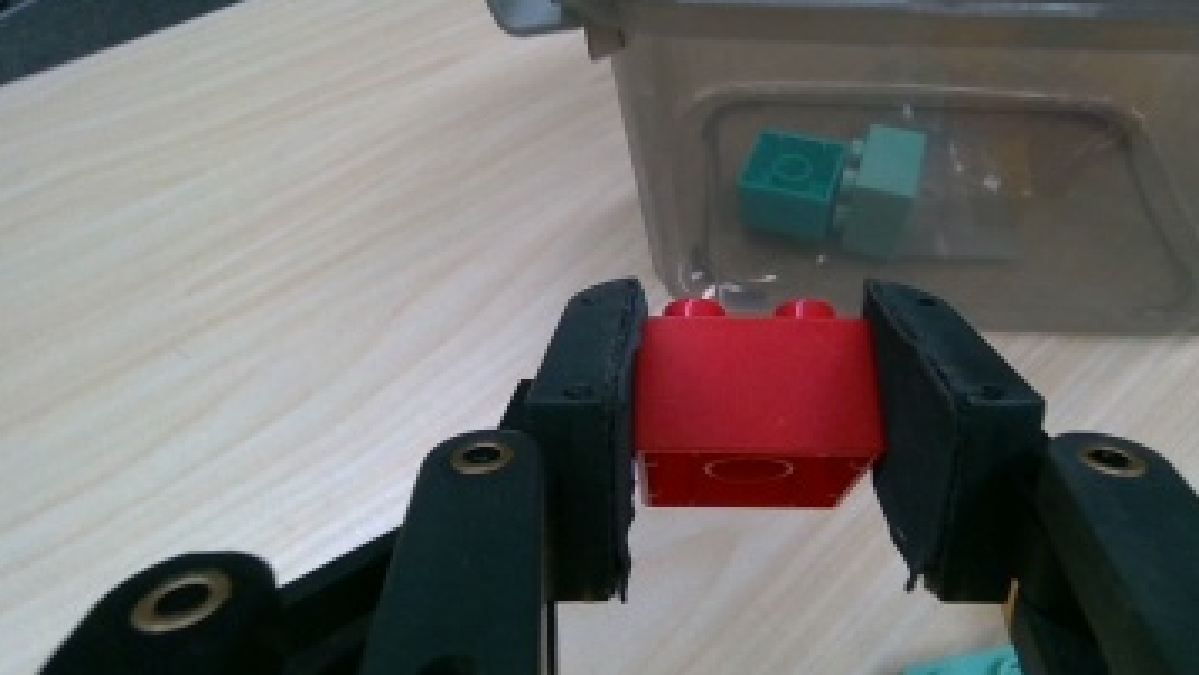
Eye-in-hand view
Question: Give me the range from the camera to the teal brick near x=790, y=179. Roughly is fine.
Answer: 0.18 m.

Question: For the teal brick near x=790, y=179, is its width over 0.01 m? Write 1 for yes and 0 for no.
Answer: 1

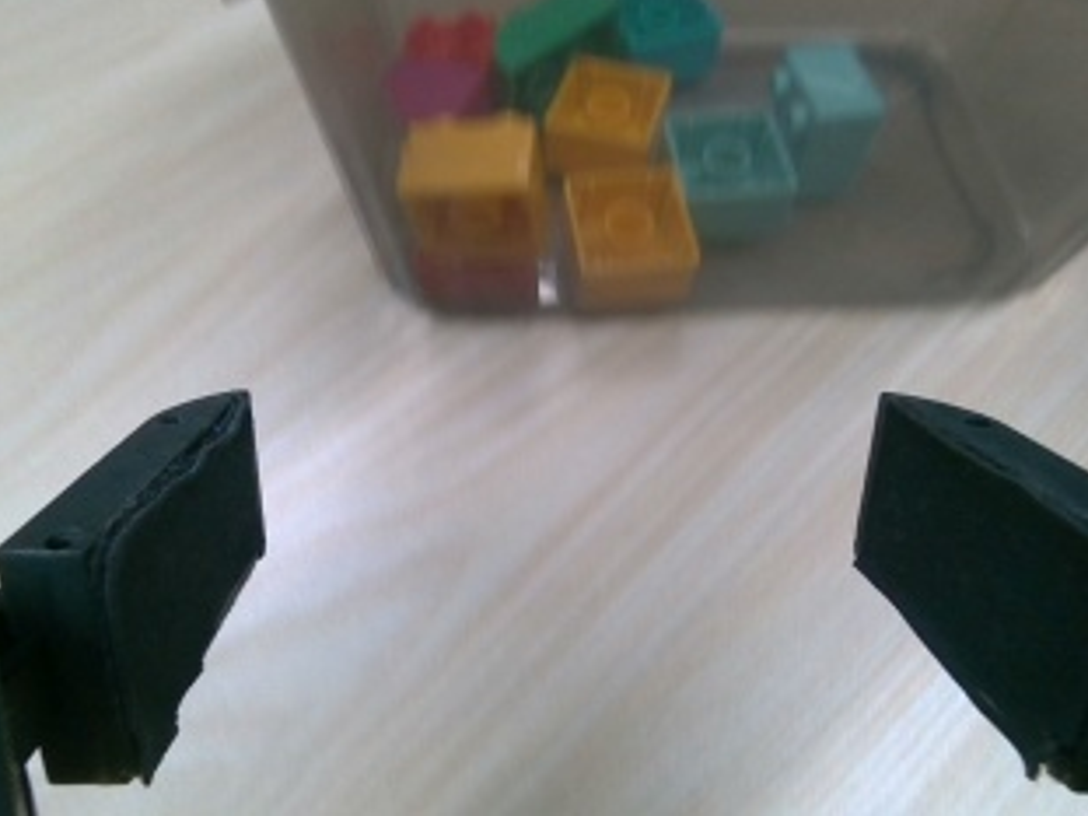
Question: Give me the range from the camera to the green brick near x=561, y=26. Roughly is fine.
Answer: 0.13 m.

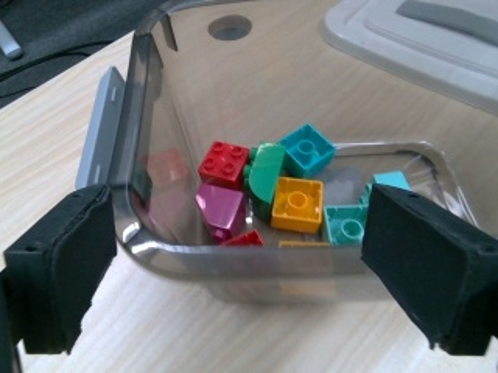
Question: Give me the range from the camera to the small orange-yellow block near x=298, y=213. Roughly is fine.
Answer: 0.23 m.

